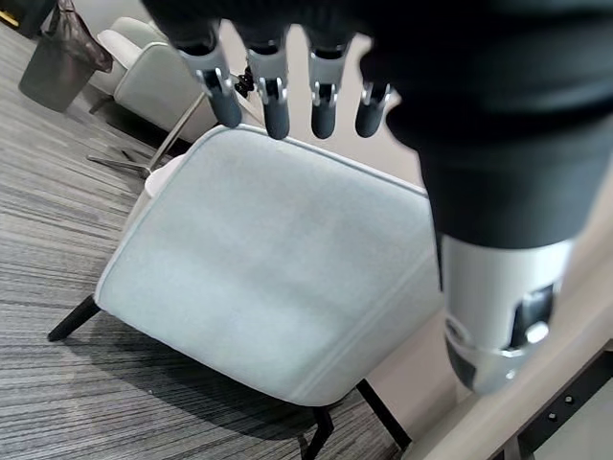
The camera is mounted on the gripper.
- Identify whichever of the point at (282,281) and the point at (282,439) lies farther from the camera. Answer in a sentence.
- Comparing the point at (282,281) with the point at (282,439), the object at greater depth is the point at (282,439).
- How far does the camera sit from the point at (145,273) (cm)? Answer in a sentence.
- From where the picture was taken, the point at (145,273) is about 45.1 cm away.
- What's the range from the camera to the point at (251,30) (cm)? Answer in a sentence.
- The camera's distance to the point at (251,30) comes out to 8.5 cm.
- From the camera, how far is the point at (89,263) (cm)? Answer in a sentence.
- Seen from the camera, the point at (89,263) lies at a depth of 72.8 cm.
- what depth is the point at (438,200) at
Report lengths in cm. Answer in a sentence.
- The point at (438,200) appears at a camera distance of 6.8 cm.
- Quick one: depth of the point at (234,170) (cm)? Answer in a sentence.
- The depth at the point at (234,170) is 41.1 cm.
